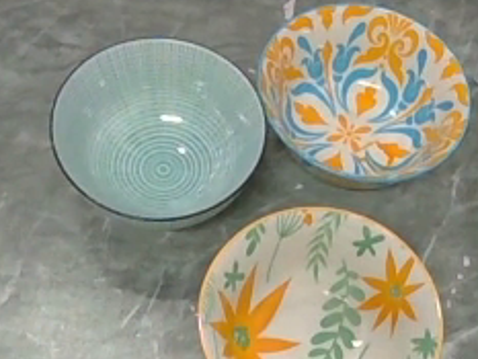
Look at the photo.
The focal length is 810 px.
(1) What's the grasp width for the teal bowl at pixel (158, 126) (millimeters)?
Solution: 109 millimeters
(2) Can you measure the floral bowl at pixel (364, 91) to the cream flowered bowl at pixel (319, 306) (millimeters)?
Solution: 148 millimeters
